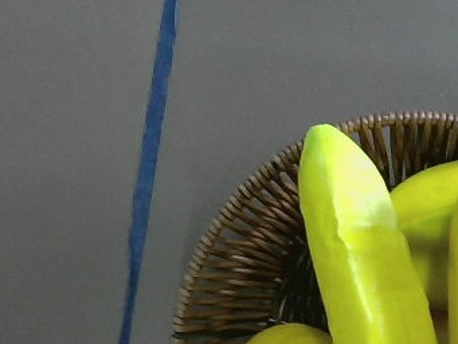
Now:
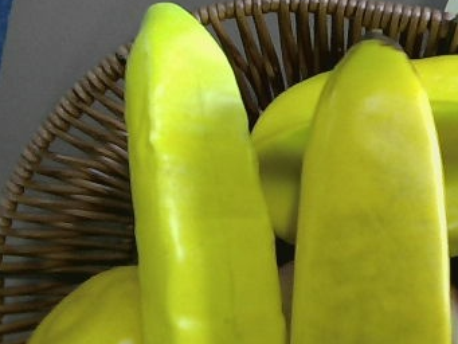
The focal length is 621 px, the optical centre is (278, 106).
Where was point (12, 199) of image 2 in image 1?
[194, 275]
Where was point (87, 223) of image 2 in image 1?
[241, 290]
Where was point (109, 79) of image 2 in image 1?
[265, 180]
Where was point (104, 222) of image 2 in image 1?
[252, 288]
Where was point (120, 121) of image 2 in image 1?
[270, 211]
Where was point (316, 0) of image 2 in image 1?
[422, 116]
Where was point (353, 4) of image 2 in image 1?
[451, 118]
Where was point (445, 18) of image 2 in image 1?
out of view
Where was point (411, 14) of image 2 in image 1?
out of view
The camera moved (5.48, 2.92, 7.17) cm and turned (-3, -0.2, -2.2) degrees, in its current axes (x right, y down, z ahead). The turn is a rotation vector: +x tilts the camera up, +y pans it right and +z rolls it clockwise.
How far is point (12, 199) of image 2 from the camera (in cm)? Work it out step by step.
In image 1: (194, 275)
Lens distortion: small
Corrected for the turn = (194, 275) rotated by (3, 0.2, 2.2) degrees = (192, 237)
Shift in x = 192 - 12 = 180 px
Pixels from centre = 192 - 278 = -86 px
Depth = (focal length × move right - pixels from centre × move ahead) / shift = (621 × 5.48 - (-86) × 7.17) / 180 = (3403.08 - (-616.62)) / 180 = 4019.7 / 180 = 22.3 cm
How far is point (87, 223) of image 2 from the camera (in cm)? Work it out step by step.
In image 1: (241, 290)
Lens distortion: small
Corrected for the turn = (241, 290) rotated by (3, 0.2, 2.2) degrees = (237, 254)
Shift in x = 237 - 87 = 150 px
Pixels from centre = 237 - 278 = -41 px
Depth = (focal length × move right - pixels from centre × move ahead) / shift = (621 × 5.48 - (-41) × 7.17) / 150 = (3403.08 - (-293.97)) / 150 = 3697.05 / 150 = 24.6 cm
